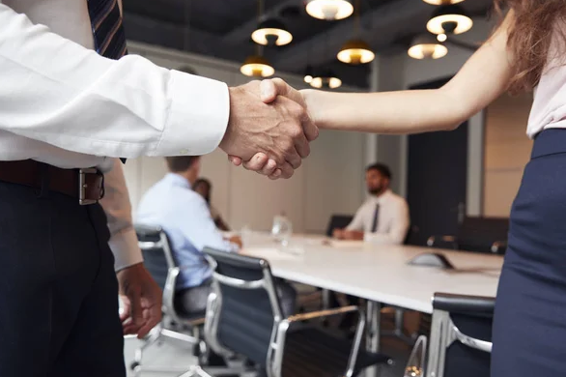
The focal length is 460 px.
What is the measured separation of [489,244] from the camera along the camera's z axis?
366 centimetres

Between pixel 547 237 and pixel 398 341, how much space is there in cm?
324

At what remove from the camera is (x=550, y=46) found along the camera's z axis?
764mm

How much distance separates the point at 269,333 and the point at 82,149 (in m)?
1.33

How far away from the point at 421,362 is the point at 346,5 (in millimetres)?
2568

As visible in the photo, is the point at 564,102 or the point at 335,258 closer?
the point at 564,102

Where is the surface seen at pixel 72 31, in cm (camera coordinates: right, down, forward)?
(-33, -25, 74)

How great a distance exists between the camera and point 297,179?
284 inches

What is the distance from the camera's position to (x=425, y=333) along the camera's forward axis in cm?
146

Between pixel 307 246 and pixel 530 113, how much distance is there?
2494mm

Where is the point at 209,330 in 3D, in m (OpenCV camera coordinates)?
(-0.34, 0.65, 2.13)

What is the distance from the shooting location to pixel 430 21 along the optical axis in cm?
314

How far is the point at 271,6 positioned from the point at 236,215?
9.30ft

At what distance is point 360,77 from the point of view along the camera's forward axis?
7.28 metres

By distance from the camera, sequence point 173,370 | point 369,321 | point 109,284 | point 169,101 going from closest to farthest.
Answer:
point 169,101 < point 109,284 < point 369,321 < point 173,370

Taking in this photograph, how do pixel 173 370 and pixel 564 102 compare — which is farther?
pixel 173 370

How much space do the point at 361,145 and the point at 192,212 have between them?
5194mm

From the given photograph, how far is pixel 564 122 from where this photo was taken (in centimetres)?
70

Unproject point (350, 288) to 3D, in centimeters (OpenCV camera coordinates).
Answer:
(25, 37, 170)

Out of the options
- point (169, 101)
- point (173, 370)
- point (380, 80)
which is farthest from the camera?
point (380, 80)

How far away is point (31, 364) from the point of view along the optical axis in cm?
66

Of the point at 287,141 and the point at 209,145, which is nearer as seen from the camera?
the point at 209,145

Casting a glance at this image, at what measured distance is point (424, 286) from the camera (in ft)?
5.53
